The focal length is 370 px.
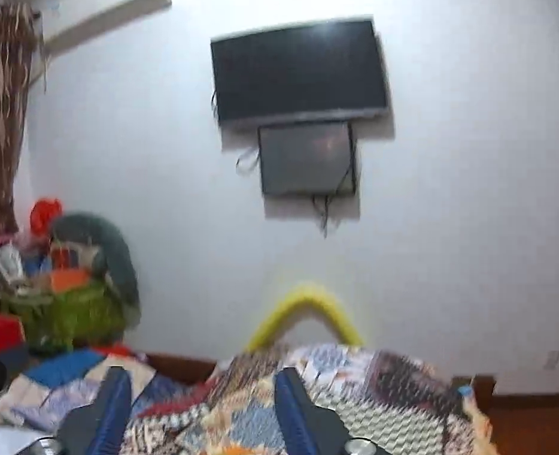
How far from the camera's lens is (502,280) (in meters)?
1.391

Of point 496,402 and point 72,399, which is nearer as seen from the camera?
point 72,399

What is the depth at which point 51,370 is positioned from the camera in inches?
37.37

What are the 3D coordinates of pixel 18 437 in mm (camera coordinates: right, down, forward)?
(-595, 479, 600)

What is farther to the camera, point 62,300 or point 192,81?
point 192,81

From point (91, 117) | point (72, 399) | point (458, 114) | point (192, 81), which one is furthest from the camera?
point (91, 117)

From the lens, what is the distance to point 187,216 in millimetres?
1705

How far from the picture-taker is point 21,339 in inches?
39.86

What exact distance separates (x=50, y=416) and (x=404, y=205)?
1.455 m

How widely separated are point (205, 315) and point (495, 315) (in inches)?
54.00

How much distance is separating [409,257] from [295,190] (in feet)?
1.779

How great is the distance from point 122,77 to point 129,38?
9.10 inches

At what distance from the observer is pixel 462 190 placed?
4.608 feet

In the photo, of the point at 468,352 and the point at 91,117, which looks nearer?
the point at 468,352

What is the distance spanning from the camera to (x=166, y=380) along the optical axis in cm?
106.2

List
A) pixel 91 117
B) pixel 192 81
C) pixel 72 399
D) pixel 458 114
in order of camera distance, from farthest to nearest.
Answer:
pixel 91 117
pixel 192 81
pixel 458 114
pixel 72 399

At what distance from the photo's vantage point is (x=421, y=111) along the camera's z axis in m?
1.415

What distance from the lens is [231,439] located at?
55.0 cm

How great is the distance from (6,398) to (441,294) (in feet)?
5.466

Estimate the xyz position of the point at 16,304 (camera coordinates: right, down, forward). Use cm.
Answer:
(-129.0, 34.6, 147.1)

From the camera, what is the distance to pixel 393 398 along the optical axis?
2.147 feet

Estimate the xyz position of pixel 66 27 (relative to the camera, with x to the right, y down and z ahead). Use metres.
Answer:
(-1.101, -1.200, 1.628)

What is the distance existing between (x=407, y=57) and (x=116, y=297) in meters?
1.816
